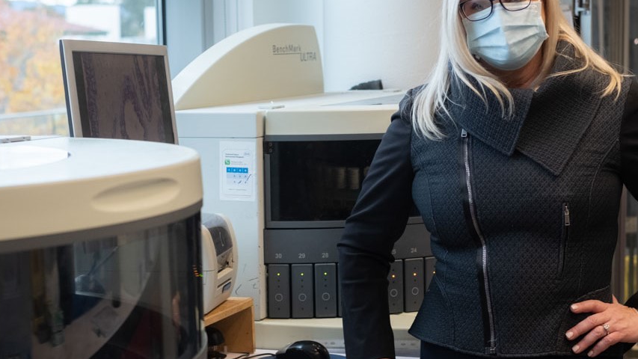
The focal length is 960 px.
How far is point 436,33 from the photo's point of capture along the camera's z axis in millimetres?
2966

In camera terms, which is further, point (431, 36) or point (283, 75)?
point (431, 36)

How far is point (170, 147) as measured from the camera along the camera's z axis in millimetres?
1062

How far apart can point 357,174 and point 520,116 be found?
627 millimetres

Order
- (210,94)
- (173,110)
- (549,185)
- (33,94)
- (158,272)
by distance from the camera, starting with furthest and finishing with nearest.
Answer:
1. (33,94)
2. (210,94)
3. (173,110)
4. (549,185)
5. (158,272)

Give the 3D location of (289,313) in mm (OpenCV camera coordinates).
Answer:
(-63, 288, 2082)

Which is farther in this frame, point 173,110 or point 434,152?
point 173,110

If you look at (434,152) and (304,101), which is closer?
(434,152)

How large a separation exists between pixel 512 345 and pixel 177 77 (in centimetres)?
112

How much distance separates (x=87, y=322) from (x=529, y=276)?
79cm

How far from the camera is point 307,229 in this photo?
204 centimetres

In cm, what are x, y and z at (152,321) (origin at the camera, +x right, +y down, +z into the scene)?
(-17, 14, 96)

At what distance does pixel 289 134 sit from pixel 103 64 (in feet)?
1.59

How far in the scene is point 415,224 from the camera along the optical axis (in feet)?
6.95

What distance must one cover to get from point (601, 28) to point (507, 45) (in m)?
1.92

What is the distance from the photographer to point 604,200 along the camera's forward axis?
59.1 inches

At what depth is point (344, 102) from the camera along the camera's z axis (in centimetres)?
227

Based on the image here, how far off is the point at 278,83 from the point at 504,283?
1.18m

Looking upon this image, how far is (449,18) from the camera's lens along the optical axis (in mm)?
1609

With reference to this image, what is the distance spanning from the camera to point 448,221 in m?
1.53

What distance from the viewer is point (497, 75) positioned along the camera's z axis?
166cm

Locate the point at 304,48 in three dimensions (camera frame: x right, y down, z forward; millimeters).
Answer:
(-39, -362, 2687)

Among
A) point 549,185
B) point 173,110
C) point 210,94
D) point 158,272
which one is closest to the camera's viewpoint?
point 158,272
